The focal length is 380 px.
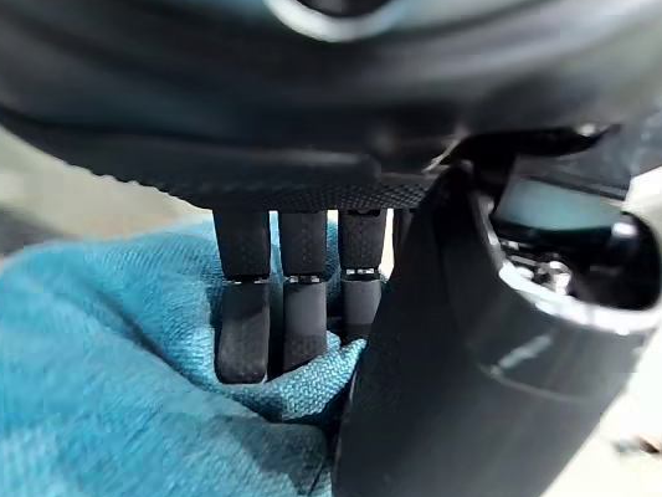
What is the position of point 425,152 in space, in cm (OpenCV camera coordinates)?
(1.7, -1.7, 6.7)

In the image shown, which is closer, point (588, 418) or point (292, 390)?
point (588, 418)

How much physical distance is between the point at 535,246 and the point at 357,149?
3.6 centimetres

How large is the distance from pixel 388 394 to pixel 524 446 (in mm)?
26

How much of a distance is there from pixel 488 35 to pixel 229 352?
0.088 meters

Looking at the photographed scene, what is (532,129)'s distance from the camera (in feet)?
0.197

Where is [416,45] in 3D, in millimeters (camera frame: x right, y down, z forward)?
(11, -26, 49)

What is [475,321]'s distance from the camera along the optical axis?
61 millimetres

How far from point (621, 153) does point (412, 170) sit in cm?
3.4

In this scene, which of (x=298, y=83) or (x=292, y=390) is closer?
(x=298, y=83)

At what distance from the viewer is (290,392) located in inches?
3.58

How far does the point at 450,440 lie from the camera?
0.228 feet

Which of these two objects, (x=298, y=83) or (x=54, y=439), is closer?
(x=298, y=83)

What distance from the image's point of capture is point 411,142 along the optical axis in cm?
6.4

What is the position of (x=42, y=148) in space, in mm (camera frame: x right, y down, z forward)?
(-48, -17, 65)

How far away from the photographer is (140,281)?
10.2 centimetres

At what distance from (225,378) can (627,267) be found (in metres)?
0.087

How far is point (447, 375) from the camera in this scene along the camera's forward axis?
0.214ft

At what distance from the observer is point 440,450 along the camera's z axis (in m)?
0.071

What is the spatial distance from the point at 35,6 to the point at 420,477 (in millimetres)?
98

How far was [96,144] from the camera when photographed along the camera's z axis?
0.209ft
